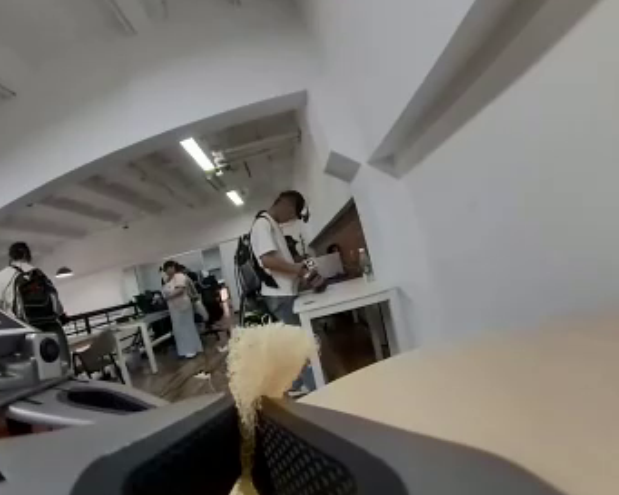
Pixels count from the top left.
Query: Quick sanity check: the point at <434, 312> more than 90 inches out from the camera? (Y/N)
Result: N
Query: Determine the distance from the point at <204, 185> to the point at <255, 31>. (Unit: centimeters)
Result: 283.0
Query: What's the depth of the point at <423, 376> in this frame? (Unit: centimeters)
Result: 45.3
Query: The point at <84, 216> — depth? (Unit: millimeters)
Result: 3484
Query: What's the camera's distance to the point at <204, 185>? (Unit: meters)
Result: 4.105
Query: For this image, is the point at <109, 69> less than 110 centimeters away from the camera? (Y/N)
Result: N
